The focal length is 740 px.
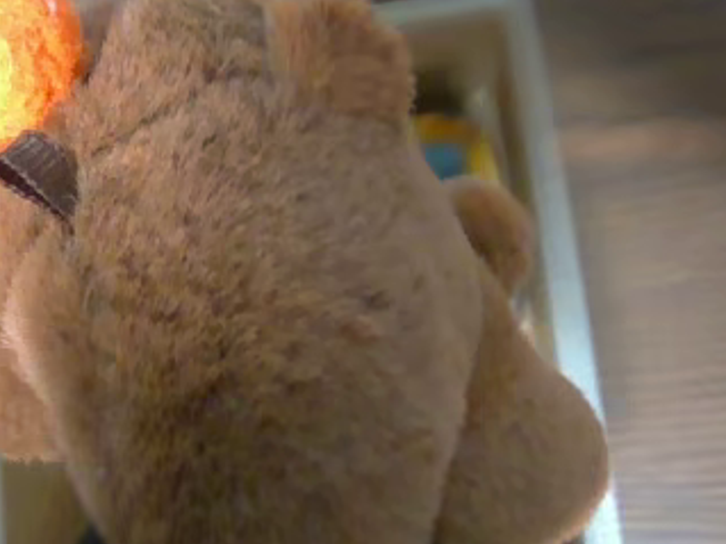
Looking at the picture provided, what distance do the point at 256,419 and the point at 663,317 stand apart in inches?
10.51

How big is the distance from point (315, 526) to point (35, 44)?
0.06 m

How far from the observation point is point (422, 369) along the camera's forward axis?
0.249 feet

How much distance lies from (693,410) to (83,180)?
0.918 feet

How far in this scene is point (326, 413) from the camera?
2.79 inches

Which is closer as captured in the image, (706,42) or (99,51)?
(99,51)

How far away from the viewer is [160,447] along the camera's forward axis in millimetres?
69

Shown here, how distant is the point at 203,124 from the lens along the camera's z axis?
0.08 meters

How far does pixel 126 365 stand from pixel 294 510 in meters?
0.02

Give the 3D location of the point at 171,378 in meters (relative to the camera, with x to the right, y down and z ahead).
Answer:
(-0.018, 0.010, 0.070)

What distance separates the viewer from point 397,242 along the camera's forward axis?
0.253 ft

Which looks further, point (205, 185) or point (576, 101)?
point (576, 101)

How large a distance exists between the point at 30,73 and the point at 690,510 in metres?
0.29

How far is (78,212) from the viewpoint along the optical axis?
0.08 meters

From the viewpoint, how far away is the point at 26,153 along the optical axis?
7.6 centimetres

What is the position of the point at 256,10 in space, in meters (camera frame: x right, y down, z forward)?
(-0.012, -0.030, 0.083)

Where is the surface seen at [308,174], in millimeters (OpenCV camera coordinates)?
(-6, -10, 76)

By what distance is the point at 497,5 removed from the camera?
0.22 meters

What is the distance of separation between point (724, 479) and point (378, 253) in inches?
10.68

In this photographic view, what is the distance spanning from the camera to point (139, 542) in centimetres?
6.4
